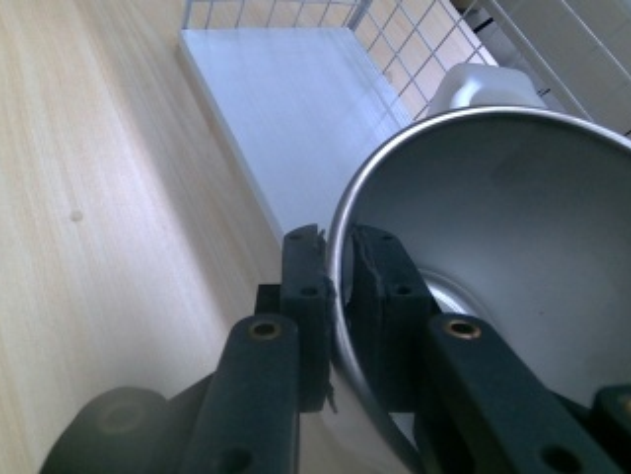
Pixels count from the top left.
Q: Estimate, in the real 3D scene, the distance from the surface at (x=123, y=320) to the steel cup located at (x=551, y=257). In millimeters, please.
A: Just about 187 millimeters.
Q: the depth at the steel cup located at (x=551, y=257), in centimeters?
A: The steel cup located at (x=551, y=257) sits about 16.2 centimeters away.
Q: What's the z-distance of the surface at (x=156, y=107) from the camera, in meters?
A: That's 0.268 meters.
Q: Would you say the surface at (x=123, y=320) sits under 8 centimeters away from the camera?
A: no
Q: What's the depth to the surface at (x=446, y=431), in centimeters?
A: I'd estimate 6.6 centimeters.
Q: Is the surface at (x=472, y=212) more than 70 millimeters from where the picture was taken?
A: yes
